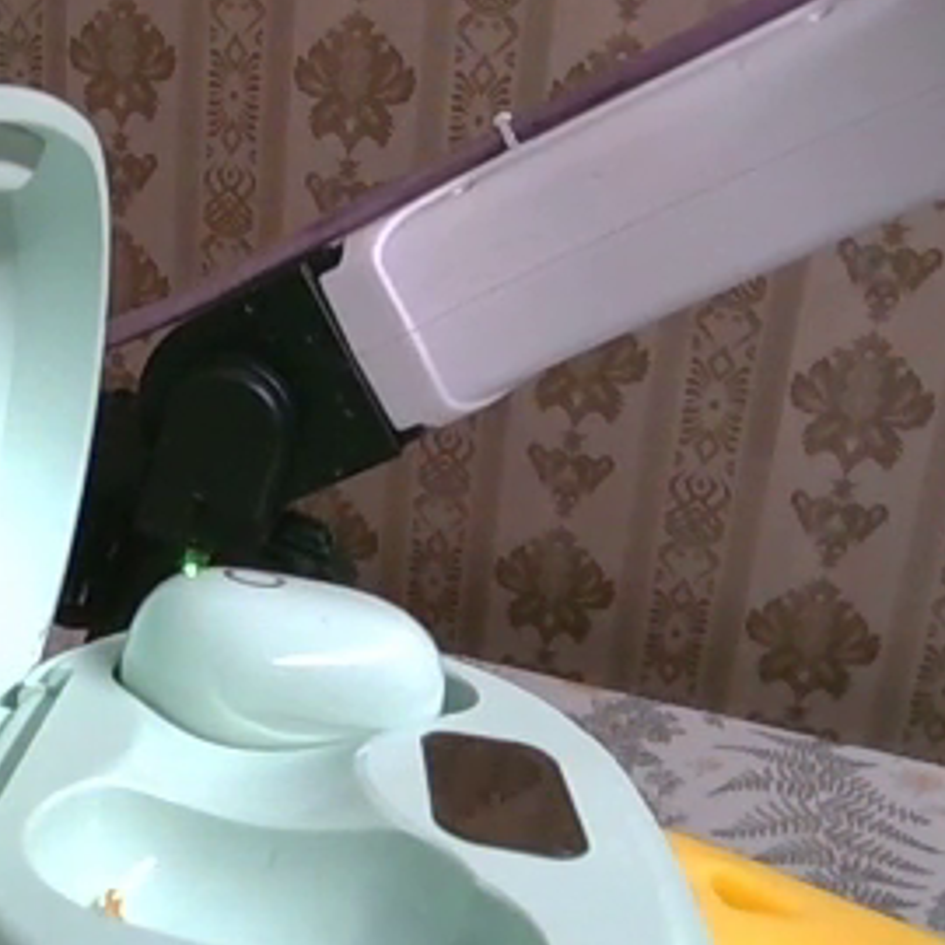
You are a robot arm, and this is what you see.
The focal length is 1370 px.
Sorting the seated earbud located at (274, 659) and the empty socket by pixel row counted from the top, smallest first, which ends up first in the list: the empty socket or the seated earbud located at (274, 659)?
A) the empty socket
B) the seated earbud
B
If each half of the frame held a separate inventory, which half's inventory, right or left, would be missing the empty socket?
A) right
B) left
A
